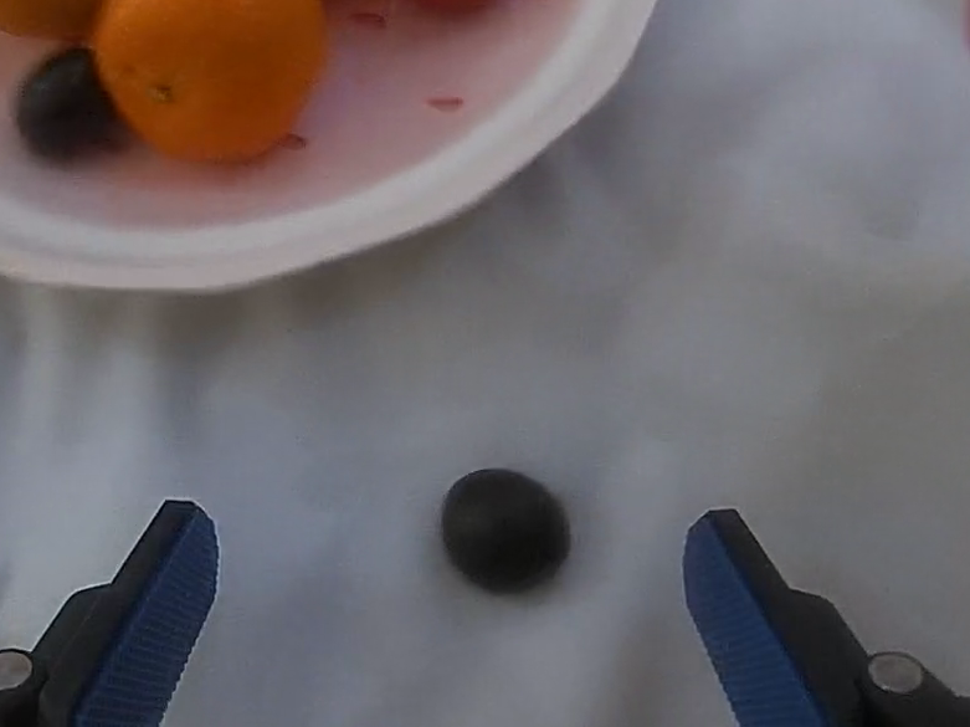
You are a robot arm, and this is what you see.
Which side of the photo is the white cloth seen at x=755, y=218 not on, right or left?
left
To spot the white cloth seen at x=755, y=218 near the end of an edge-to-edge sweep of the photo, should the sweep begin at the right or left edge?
left
